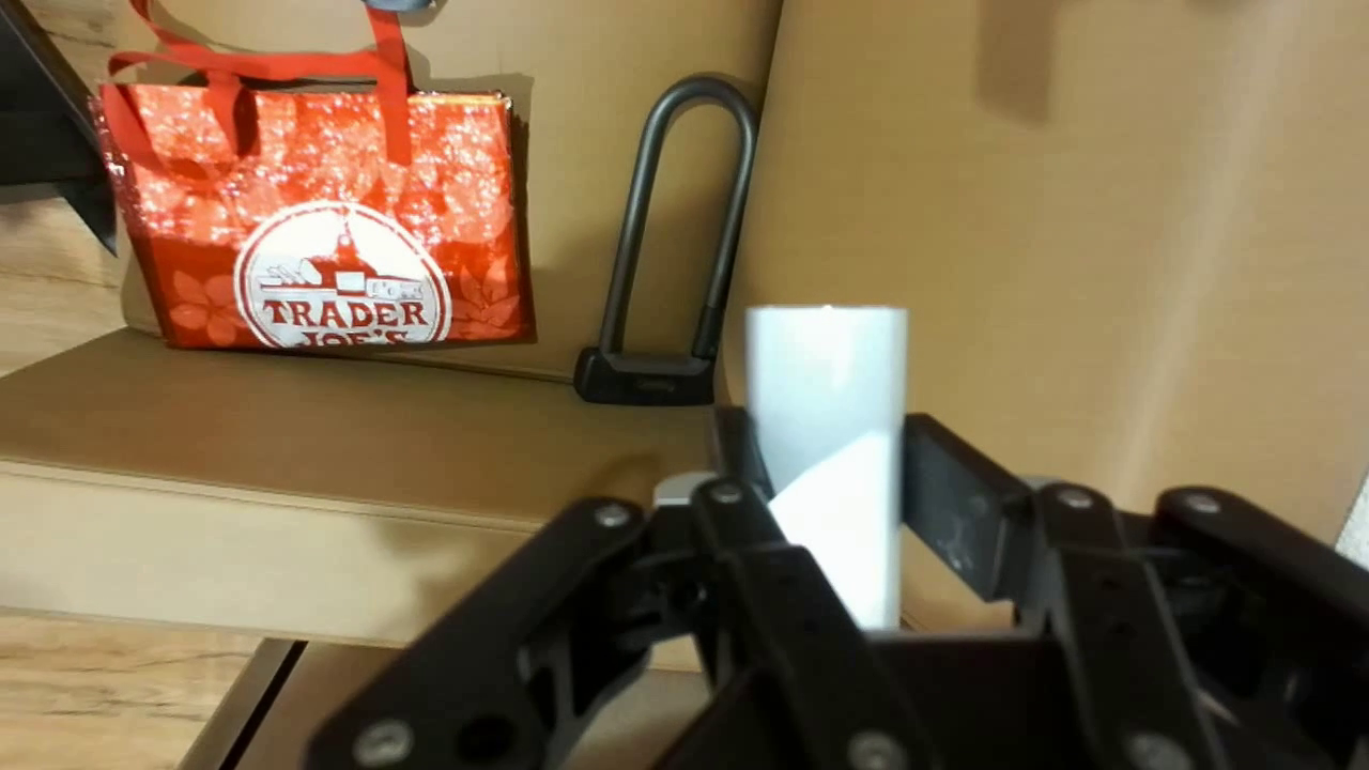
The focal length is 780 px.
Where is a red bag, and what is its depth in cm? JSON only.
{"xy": [316, 204], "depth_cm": 59.9}
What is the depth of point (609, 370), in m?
0.693
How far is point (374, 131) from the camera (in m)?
0.581
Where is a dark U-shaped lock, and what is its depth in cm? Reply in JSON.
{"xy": [620, 378], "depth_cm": 69.9}
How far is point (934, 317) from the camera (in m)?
0.429
